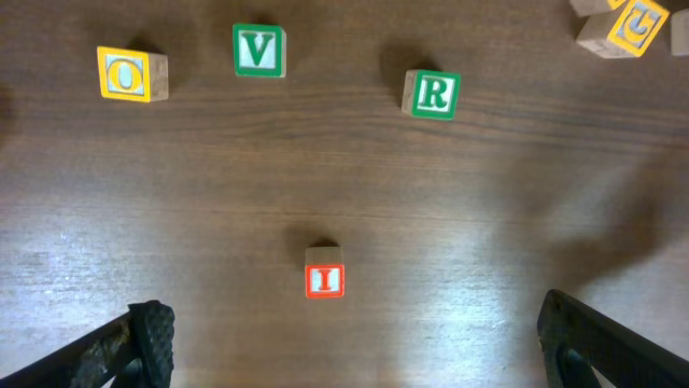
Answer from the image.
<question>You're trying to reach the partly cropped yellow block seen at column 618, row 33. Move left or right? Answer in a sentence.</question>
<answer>Relative to the end effector, the partly cropped yellow block seen at column 618, row 33 falls on the right.</answer>
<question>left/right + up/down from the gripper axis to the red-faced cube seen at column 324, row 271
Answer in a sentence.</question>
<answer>The in-plane displacement from the gripper axis to the red-faced cube seen at column 324, row 271 amounts to 0.6 in to the left and 4.0 in down.</answer>
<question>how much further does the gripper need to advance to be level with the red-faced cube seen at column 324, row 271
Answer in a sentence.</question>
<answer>In the pointing direction, the distance still to close between the jaws and the red-faced cube seen at column 324, row 271 is 5.8 in.</answer>
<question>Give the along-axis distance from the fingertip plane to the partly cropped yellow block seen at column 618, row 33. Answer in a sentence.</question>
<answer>Only counting the approach direction, the partly cropped yellow block seen at column 618, row 33 is forward of the fingertip plane by 7.2 in.</answer>
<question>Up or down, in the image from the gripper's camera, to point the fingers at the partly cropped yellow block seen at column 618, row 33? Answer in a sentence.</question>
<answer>Seen from the hand camera, aiming at the partly cropped yellow block seen at column 618, row 33 calls for a shift up.</answer>
